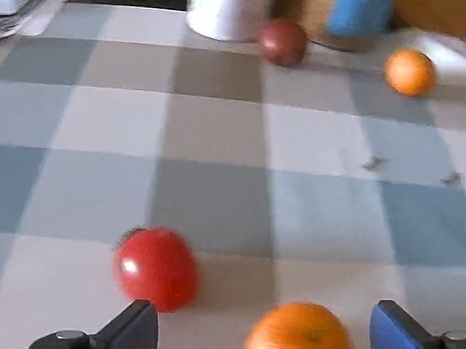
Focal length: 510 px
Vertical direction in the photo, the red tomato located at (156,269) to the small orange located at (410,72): up.
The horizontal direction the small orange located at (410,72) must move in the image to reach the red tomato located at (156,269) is left.
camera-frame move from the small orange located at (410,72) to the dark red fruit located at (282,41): 9.8 cm to the left, 1.9 cm up and 0.9 cm back
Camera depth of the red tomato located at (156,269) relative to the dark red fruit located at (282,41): closer.
